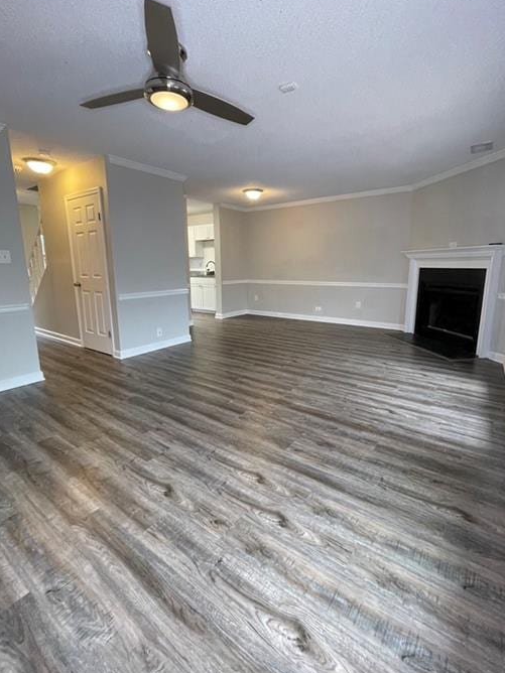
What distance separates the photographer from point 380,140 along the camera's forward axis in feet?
10.9

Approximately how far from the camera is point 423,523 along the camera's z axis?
164 cm

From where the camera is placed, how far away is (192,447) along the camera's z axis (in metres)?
2.28

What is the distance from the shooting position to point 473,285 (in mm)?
4307

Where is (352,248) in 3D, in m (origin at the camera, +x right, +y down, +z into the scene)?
(2.00, -1.78, 6.26)

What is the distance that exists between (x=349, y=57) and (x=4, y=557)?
3.31 metres

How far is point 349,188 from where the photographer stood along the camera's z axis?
560 centimetres

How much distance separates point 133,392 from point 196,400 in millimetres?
692

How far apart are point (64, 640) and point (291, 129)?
3750 mm

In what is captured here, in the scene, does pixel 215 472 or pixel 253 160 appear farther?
pixel 253 160

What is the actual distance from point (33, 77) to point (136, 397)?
8.58 ft

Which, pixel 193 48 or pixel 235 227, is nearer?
pixel 193 48

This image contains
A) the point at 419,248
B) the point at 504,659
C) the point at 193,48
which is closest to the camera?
the point at 504,659

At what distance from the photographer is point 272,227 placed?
7.21 metres

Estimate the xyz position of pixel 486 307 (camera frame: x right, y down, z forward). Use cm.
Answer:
(308, -39, 412)

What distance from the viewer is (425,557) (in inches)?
57.1

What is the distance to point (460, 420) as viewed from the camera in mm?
2612

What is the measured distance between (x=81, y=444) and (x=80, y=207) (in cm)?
330

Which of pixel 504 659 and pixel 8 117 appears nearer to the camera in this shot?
pixel 504 659

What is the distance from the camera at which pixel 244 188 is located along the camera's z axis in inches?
211

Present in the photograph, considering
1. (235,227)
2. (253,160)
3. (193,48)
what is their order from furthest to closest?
(235,227)
(253,160)
(193,48)

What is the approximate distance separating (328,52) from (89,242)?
3552 millimetres

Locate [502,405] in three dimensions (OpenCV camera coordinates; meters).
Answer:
(2.26, 0.62, 2.87)
